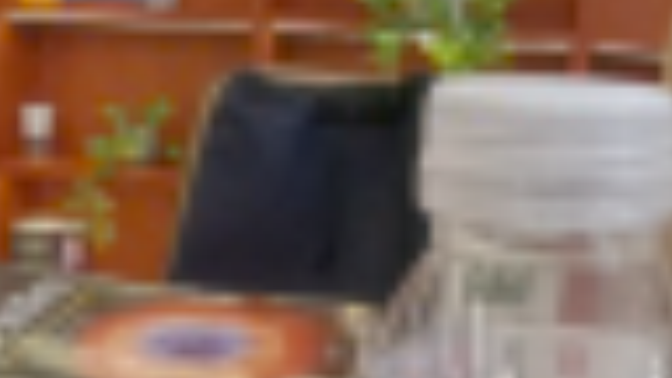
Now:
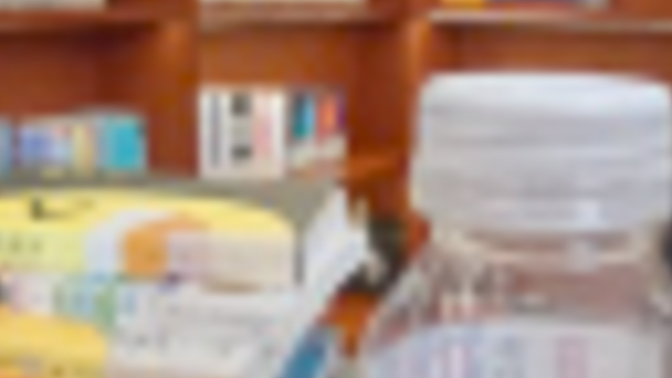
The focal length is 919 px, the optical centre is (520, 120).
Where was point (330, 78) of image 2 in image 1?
out of view
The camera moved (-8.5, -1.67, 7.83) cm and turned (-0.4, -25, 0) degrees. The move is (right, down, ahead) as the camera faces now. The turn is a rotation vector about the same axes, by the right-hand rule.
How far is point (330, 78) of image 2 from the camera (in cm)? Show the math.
Match in image 1: out of view, so can't triangulate
Estimated depth ≈ 264.0 cm
